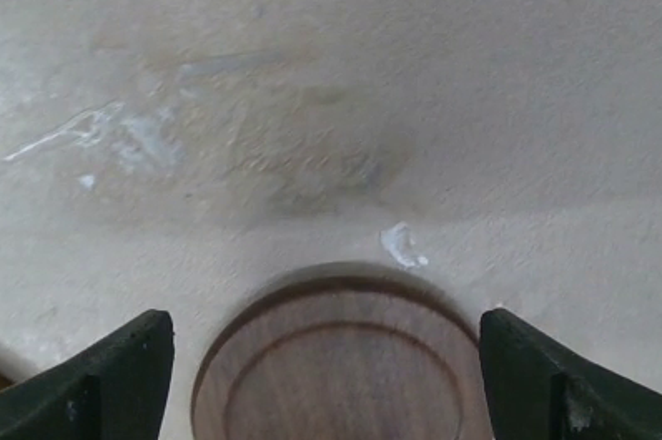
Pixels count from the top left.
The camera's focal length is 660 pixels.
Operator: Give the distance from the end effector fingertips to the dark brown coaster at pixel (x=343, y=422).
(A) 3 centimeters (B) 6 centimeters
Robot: (B)
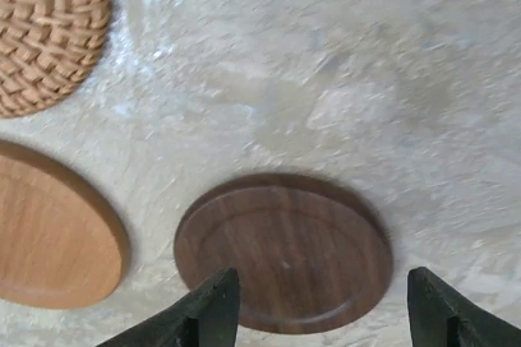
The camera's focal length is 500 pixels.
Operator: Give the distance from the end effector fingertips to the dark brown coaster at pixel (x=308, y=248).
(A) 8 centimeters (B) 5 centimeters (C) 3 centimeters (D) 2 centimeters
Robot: (B)
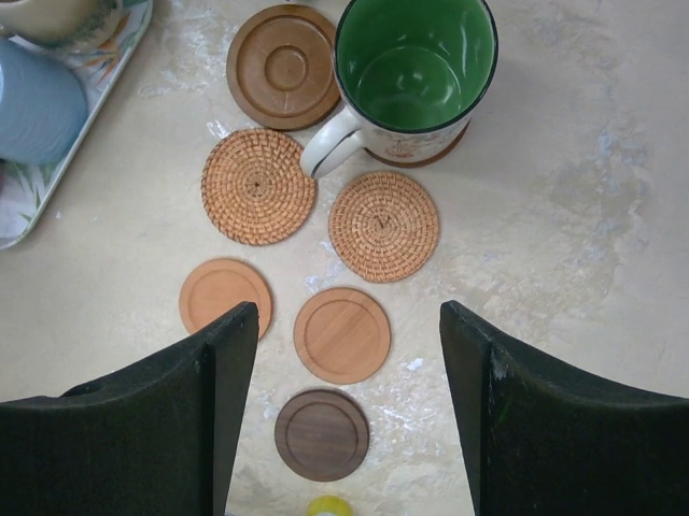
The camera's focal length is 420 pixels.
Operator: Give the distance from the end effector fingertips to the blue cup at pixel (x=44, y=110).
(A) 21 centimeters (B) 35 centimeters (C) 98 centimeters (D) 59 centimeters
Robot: (B)
